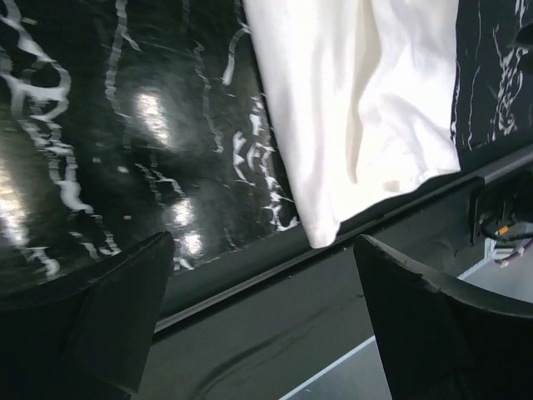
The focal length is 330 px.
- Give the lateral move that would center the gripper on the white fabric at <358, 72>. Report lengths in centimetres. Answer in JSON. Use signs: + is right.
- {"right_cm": 7.1}
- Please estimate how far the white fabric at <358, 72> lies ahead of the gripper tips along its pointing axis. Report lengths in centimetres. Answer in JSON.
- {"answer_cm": 15.8}
